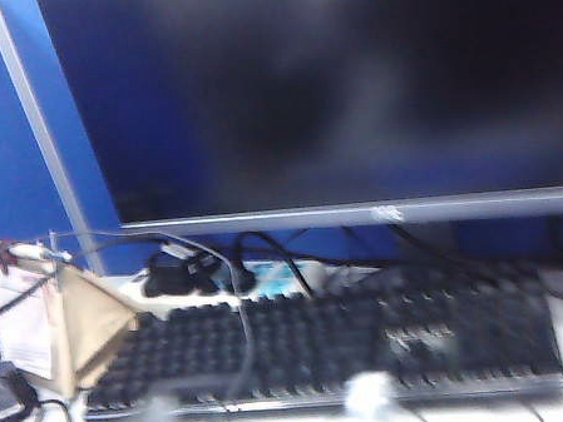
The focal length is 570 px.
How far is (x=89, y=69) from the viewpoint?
0.57 metres

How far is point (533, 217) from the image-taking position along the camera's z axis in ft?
1.87

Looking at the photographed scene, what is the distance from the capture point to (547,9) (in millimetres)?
376

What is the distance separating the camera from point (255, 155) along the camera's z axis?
53.5cm

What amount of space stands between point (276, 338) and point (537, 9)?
14.05 inches

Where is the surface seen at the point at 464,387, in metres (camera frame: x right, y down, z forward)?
(0.140, 0.135, 0.440)

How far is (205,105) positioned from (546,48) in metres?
0.30

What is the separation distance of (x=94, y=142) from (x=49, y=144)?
286mm

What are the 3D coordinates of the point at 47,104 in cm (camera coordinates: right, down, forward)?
(-33.7, -15.4, 83.9)

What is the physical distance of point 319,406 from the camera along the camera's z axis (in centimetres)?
48.8

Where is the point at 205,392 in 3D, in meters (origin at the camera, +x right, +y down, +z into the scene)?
(-0.067, 0.159, 0.518)

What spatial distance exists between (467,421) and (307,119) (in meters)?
0.28

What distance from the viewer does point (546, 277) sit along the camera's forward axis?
0.59m

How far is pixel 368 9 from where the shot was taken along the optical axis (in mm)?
426

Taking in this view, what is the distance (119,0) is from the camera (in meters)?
0.52

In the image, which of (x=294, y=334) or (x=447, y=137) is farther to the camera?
(x=294, y=334)

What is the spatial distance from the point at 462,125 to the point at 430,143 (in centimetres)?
2.9

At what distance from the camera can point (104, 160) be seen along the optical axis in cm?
61.8

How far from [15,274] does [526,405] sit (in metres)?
0.53

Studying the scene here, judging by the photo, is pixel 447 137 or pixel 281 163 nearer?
pixel 447 137

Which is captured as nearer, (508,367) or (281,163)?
(508,367)
